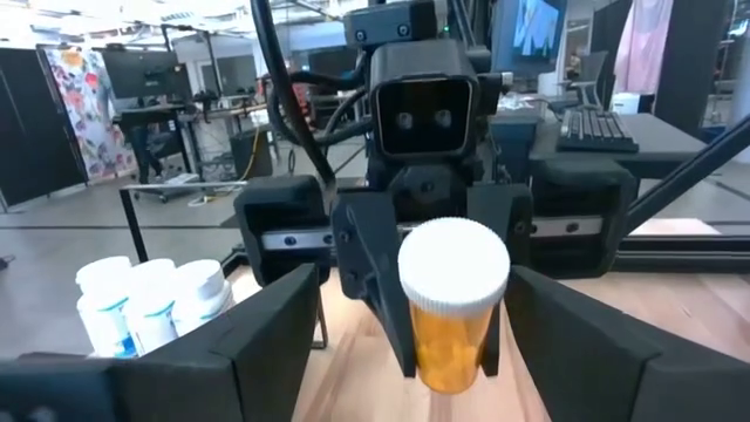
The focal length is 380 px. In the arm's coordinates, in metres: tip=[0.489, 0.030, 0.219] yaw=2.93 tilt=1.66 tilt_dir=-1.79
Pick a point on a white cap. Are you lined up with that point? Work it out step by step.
White cap: pixel (454, 259)
Going straight down, the gripper lands at: (415, 337)
Gap right in the image ≈ 0.009 m
Gap up in the image ≈ -0.014 m (measured in the arm's xy plane; from this camera angle, the point appears above the landing spot)
Image right, in the arm's axes = (cos(yaw), sin(yaw)) = (cos(2.93), sin(2.93)) = (-0.978, 0.210)
Image up, in the arm's axes = (-sin(yaw), cos(yaw)) = (-0.210, -0.978)
Move = gap right × image right + gap up × image up = 0.009 × (-0.978, 0.210) + (-0.014) × (-0.210, -0.978) = (-0.006, 0.016) m
New position = tip + move = (0.489, 0.030) + (-0.006, 0.016) = (0.483, 0.046) m
Length of the move = √((-0.006)² + 0.016²) = 0.017 m
Lined up (within 0.02 m)? 0.017 < 0.02, so yes
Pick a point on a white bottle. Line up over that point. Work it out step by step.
White bottle: pixel (204, 299)
Going straight down, the gripper lands at: (415, 337)
Gap right in the image ≈ -0.155 m
Gap up in the image ≈ 0.171 m
Image right, in the arm's axes = (cos(yaw), sin(yaw)) = (cos(2.93), sin(2.93)) = (-0.978, 0.210)
Image up, in the arm's axes = (-sin(yaw), cos(yaw)) = (-0.210, -0.978)
Move = gap right × image right + gap up × image up = -0.155 × (-0.978, 0.210) + 0.171 × (-0.210, -0.978) = (0.116, -0.200) m
New position = tip + move = (0.489, 0.030) + (0.116, -0.200) = (0.605, -0.170) m
Length of the move = √(0.116² + (-0.200)²) = 0.231 m
Already lined up (within 0.02 m)? 0.231 ≥ 0.02, so no
